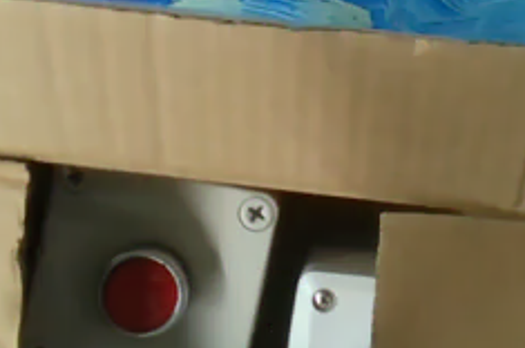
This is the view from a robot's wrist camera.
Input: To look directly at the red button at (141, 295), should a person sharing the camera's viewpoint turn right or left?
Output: left
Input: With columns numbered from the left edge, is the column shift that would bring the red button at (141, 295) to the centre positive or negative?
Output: positive
